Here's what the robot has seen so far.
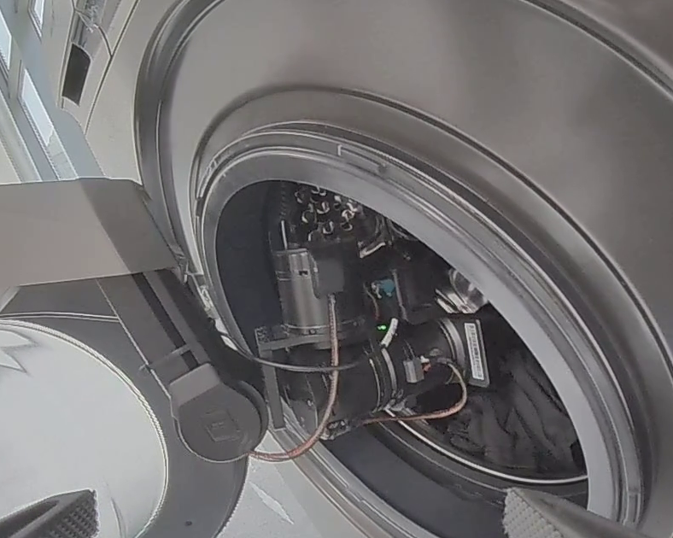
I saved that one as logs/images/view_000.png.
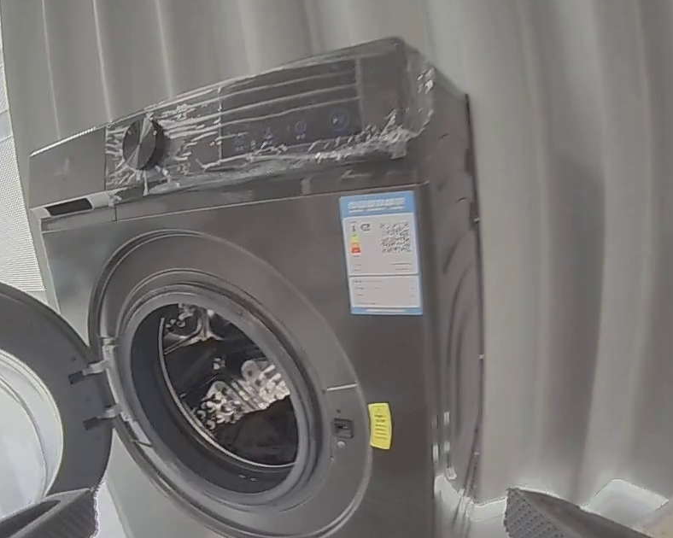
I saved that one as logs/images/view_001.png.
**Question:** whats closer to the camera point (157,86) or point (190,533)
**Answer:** point (190,533)

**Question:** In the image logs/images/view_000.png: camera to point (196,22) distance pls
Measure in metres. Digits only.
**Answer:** 0.172

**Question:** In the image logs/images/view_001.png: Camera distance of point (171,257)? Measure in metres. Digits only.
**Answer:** 0.502

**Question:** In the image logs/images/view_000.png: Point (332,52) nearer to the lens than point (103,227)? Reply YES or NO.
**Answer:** YES.

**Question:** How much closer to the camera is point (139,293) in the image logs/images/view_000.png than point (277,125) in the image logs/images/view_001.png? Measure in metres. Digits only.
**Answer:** 0.153

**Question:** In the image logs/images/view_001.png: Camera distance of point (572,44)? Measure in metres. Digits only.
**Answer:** 0.643

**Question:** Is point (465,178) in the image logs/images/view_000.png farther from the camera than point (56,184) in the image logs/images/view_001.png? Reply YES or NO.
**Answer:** NO.

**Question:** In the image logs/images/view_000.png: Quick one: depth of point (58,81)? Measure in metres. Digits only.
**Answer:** 0.343

